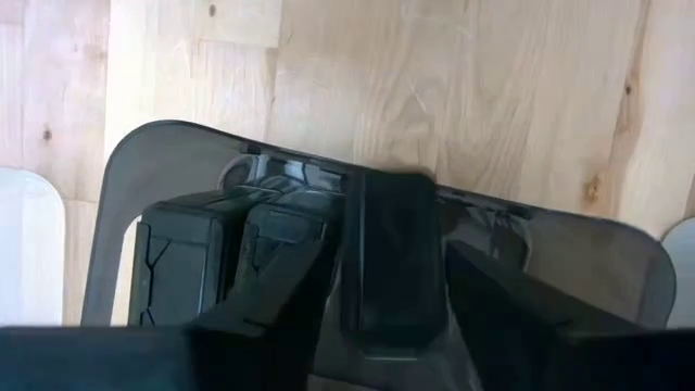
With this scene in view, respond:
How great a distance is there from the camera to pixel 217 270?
114mm

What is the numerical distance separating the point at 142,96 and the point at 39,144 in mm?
67

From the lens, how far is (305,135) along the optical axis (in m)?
0.194

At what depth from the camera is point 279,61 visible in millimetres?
190

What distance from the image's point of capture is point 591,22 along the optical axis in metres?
0.184

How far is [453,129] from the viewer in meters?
0.192

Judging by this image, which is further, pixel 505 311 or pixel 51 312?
pixel 51 312

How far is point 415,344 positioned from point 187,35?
0.192 meters

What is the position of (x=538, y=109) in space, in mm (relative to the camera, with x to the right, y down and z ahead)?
(102, -49, 189)

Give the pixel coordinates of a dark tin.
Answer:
[390,255]

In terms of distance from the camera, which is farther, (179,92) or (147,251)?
(179,92)

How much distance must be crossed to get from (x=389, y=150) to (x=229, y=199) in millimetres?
98

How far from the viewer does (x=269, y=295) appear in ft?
0.227

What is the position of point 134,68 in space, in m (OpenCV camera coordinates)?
(-0.119, -0.072, 0.192)

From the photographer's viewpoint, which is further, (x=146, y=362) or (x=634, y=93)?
(x=634, y=93)

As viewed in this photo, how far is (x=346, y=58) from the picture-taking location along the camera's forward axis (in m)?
0.189

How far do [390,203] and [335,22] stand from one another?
0.129 meters

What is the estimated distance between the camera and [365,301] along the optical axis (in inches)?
3.57
